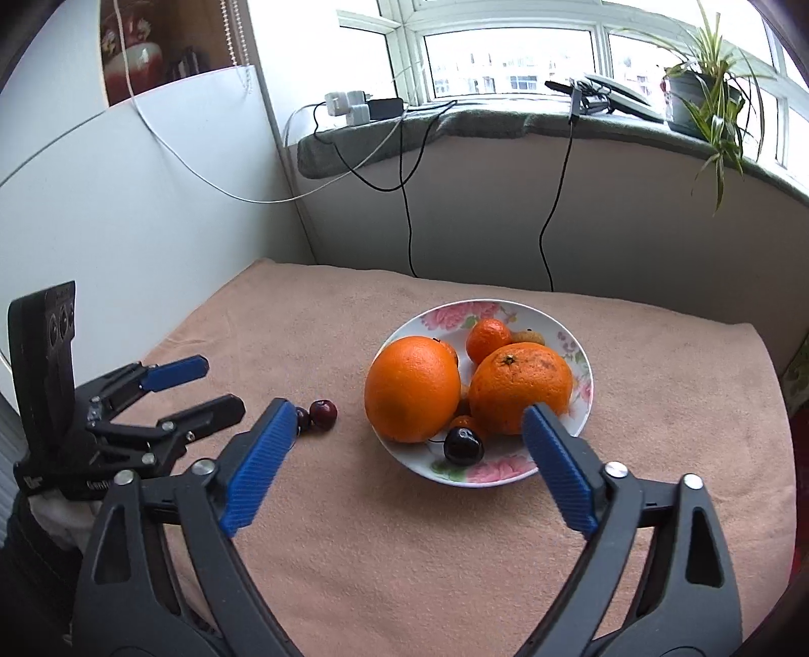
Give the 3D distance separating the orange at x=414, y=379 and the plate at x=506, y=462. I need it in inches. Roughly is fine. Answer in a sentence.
It comes to 3 inches.
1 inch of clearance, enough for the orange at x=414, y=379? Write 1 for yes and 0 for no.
0
